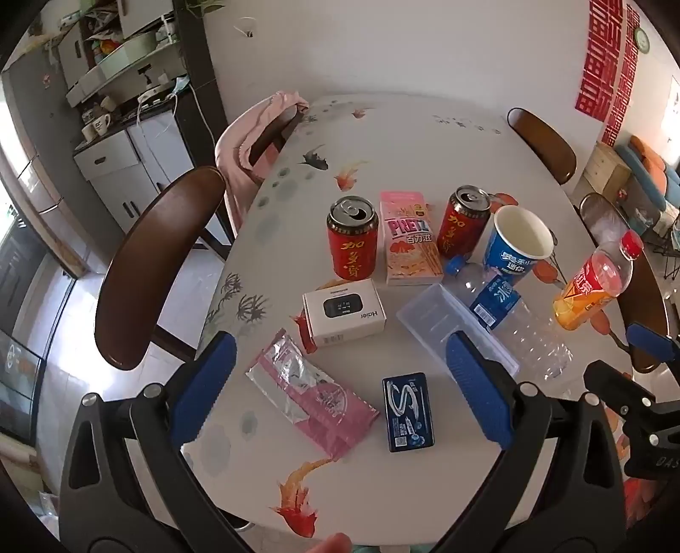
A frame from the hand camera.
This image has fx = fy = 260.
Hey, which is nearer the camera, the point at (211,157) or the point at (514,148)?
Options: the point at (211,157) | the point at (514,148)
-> the point at (514,148)
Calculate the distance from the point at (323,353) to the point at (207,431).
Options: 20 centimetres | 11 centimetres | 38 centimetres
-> 20 centimetres
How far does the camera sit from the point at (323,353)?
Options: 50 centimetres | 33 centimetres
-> 33 centimetres
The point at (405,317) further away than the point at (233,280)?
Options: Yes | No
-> No
